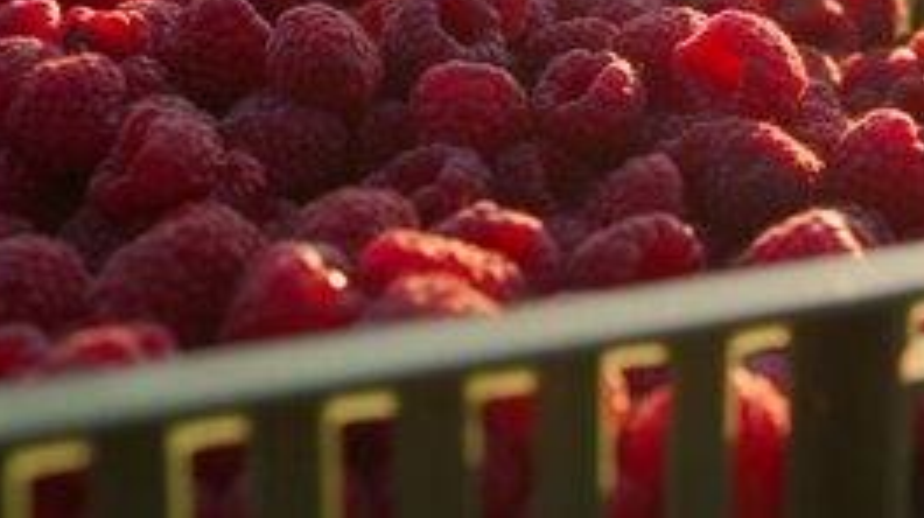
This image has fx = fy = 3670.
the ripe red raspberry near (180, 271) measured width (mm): 21
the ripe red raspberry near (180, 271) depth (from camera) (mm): 442
